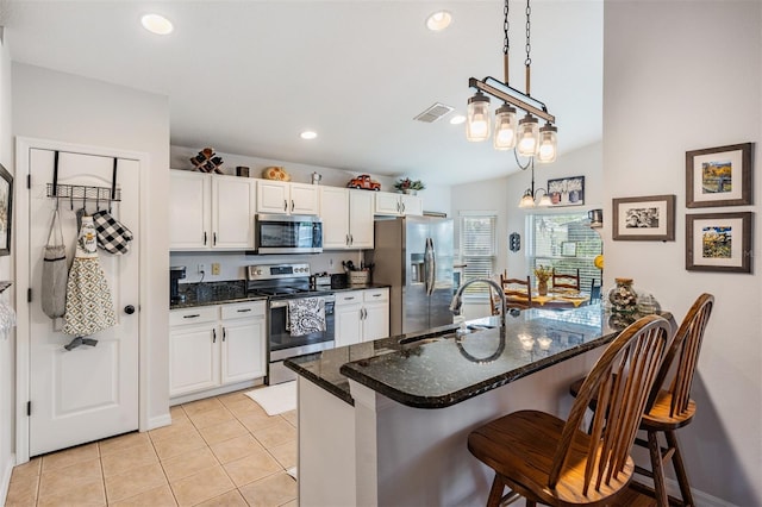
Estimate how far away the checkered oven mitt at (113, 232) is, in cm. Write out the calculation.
Endpoints: (109, 211), (109, 253)
Real span ≈ 28.6 cm
Apparent span = 253 − 211 = 42 px
Focal length ≈ 390 px
Distance = focal length × real span / apparent span = 390 × 28.6 / 42 = 265.6 cm
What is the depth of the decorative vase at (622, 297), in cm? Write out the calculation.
Endpoints: (622, 277), (622, 312)
Real span ≈ 19.5 cm
Apparent span = 312 − 277 = 35 px
Distance = focal length × real span / apparent span = 390 × 19.5 / 35 = 217.3 cm
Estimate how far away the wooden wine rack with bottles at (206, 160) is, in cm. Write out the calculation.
Endpoints: (189, 160), (223, 160)
Real span ≈ 32.7 cm
Apparent span = 223 − 189 = 34 px
Distance = focal length × real span / apparent span = 390 × 32.7 / 34 = 375.1 cm
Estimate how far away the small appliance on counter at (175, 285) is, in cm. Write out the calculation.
Endpoints: (177, 266), (177, 304)
Real span ≈ 35.1 cm
Apparent span = 304 − 266 = 38 px
Distance = focal length × real span / apparent span = 390 × 35.1 / 38 = 360.2 cm
